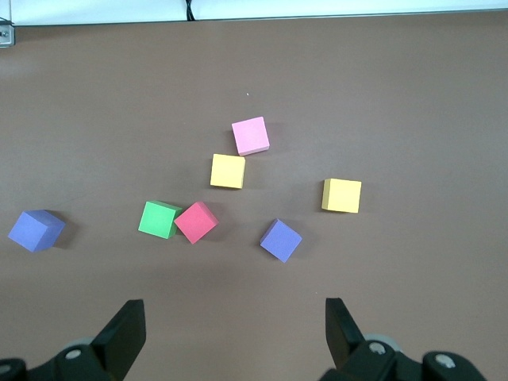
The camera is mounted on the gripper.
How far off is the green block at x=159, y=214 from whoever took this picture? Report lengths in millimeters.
roughly 599 millimeters
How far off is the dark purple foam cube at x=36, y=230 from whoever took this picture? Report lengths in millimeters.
roughly 606 millimeters
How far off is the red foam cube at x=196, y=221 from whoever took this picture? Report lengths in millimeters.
roughly 605 millimeters
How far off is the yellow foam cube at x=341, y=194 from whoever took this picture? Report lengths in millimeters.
roughly 597 millimeters
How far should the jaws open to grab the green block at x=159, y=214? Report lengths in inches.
roughly 2.5 inches
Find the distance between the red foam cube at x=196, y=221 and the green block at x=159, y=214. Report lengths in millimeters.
roughly 72 millimeters
